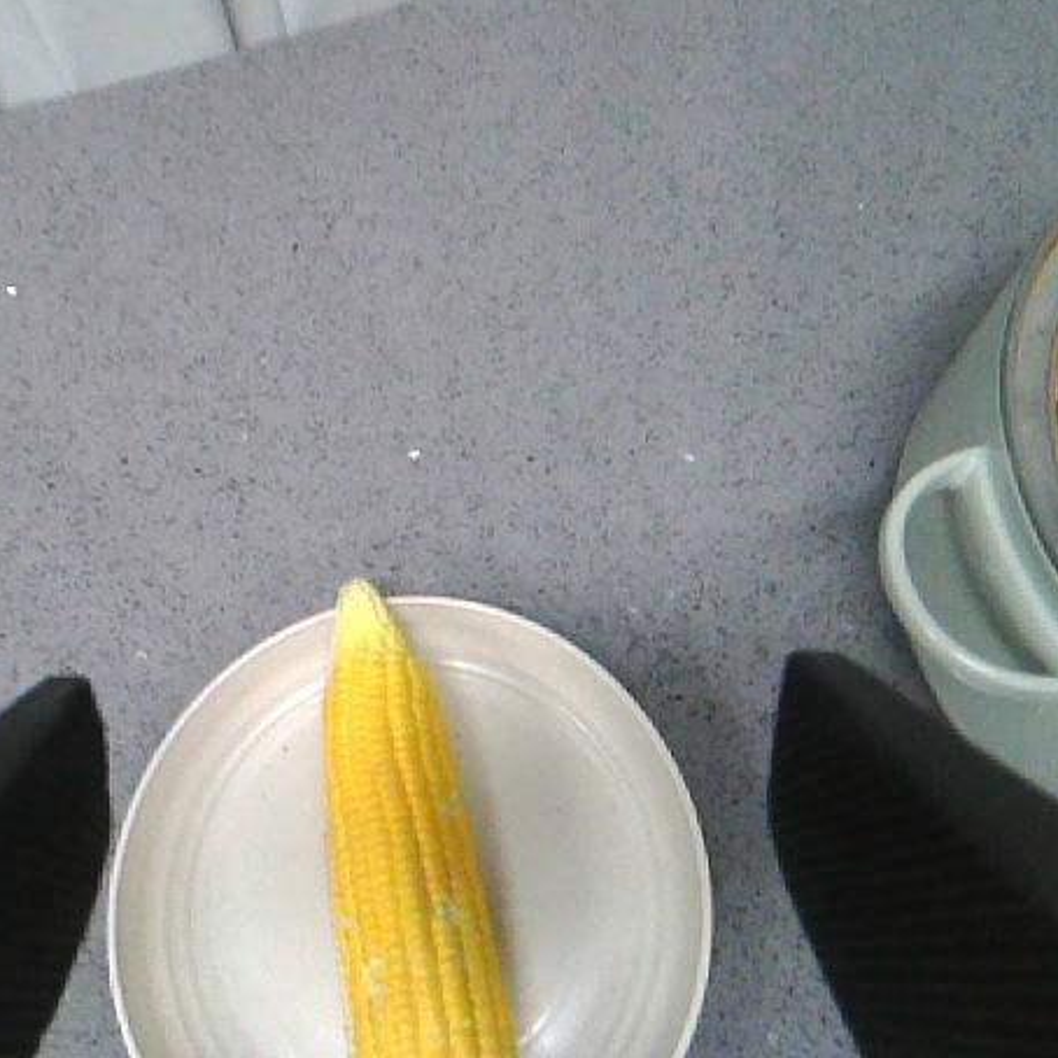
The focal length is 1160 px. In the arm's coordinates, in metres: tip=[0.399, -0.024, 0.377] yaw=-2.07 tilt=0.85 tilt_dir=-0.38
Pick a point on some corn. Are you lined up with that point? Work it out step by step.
Corn: at (420, 958)
Where the gripper would land if lowered vertically: (525, 945)
Error right in the image ~ -0.029 m
Error up in the image ~ -0.007 m
Image right, in the arm's axes = (cos(yaw), sin(yaw)) = (cos(-2.07), sin(-2.07)) = (-0.479, -0.878)
Image up, in the arm's axes = (-sin(yaw), cos(yaw)) = (0.878, -0.479)
Move = error right * image right + error up * image up = -0.029 * (-0.479, -0.878) + (-0.007) * (0.878, -0.479) = (0.008, 0.029) m
Goal = tip + move = (0.399, -0.024) + (0.008, 0.029) = (0.407, 0.005) m
Distance to move = sqrt(0.008**2 + 0.029**2) = 0.030 m
Lined up (within 0.02 m)? 0.030 >= 0.02, so no
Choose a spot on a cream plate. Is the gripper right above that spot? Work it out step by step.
Cream plate: at (586, 819)
Where the gripper would land if lowered vertically: (525, 945)
Error right in the image ~ 0.022 m
Error up in the image ~ 0.039 m
Image right, in the arm's axes = (cos(yaw), sin(yaw)) = (cos(-2.07), sin(-2.07)) = (-0.479, -0.878)
Image up, in the arm's axes = (-sin(yaw), cos(yaw)) = (0.878, -0.479)
Move = error right * image right + error up * image up = 0.022 * (-0.479, -0.878) + 0.039 * (0.878, -0.479) = (0.024, -0.038) m
Goal = tip + move = (0.399, -0.024) + (0.024, -0.038) = (0.423, -0.062) m
Distance to move = sqrt(0.024**2 + (-0.038)**2) = 0.045 m
Lined up (within 0.02 m)? 0.045 >= 0.02, so no
